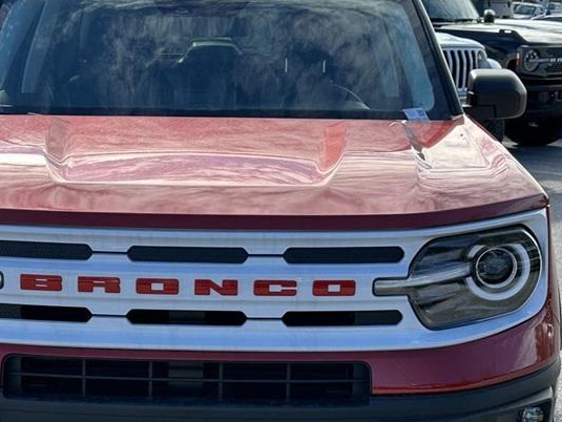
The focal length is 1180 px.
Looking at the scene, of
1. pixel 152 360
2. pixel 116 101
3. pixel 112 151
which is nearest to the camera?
pixel 152 360

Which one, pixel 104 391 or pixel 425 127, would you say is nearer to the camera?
pixel 104 391

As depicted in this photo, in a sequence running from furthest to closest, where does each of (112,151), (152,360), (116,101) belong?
(116,101) → (112,151) → (152,360)

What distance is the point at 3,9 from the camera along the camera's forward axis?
175 inches

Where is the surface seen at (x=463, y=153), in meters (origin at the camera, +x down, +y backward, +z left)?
(-0.16, -3.47, -0.52)

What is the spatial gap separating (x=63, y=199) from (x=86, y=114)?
1155 mm

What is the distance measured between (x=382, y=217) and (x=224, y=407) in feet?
1.91

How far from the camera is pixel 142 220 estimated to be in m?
2.74

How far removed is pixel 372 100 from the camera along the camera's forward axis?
417cm

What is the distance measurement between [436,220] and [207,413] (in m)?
0.71

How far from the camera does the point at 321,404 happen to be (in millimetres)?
2747

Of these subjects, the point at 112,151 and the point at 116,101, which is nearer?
the point at 112,151

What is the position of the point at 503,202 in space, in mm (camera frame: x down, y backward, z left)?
(-20, -2989, -551)

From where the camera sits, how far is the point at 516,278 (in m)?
2.98

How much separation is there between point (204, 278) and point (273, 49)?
5.73 feet

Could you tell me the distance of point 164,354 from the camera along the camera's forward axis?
8.93 feet

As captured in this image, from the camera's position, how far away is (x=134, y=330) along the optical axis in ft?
8.96

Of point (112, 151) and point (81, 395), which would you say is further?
point (112, 151)

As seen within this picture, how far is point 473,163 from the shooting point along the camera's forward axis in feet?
11.0

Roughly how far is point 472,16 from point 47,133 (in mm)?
12459

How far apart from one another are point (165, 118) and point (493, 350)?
149 centimetres

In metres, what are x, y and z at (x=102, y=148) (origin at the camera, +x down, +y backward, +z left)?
(-0.18, -3.37, 0.51)

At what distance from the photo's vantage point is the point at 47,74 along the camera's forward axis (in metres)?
4.19
